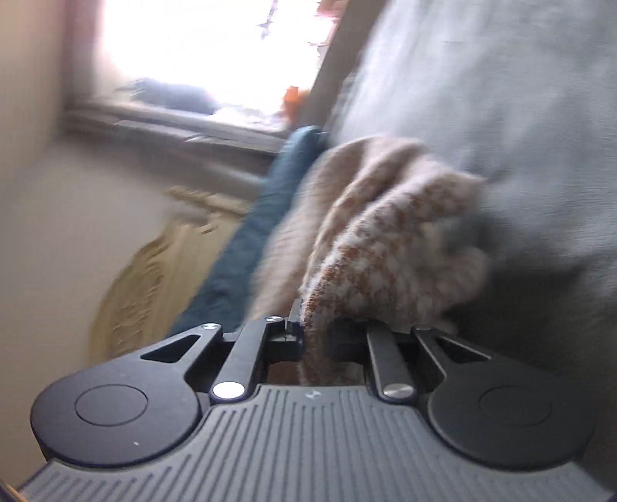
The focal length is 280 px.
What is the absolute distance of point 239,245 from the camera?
3.292ft

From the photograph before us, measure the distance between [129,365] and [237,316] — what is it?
0.748m

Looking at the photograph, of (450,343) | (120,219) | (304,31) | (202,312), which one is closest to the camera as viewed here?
(450,343)

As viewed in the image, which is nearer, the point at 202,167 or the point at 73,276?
the point at 73,276

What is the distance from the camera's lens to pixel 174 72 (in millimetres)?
2038

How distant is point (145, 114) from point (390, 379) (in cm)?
231.0

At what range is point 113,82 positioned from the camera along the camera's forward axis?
5.907ft

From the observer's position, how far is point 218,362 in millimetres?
77

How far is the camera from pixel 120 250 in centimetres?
131.0

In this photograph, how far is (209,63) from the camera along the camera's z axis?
2.004m

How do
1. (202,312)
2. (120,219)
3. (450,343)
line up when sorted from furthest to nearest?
(120,219), (202,312), (450,343)

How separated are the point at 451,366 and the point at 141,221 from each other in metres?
1.739

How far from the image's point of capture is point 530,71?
194mm

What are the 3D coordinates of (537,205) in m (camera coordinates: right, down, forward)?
(0.163, -0.025, 0.159)

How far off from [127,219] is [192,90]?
1.169 m

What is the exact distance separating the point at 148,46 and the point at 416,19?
241.4 cm

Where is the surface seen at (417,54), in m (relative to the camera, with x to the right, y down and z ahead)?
(0.218, -0.377, 0.472)

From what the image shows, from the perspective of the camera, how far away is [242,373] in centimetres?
6.4

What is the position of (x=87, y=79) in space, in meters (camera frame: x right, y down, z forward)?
(-1.839, -1.317, 1.561)

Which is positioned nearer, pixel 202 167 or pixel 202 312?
pixel 202 312

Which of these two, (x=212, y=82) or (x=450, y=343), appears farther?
(x=212, y=82)

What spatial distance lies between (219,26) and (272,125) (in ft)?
3.296

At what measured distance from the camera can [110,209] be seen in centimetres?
143.1
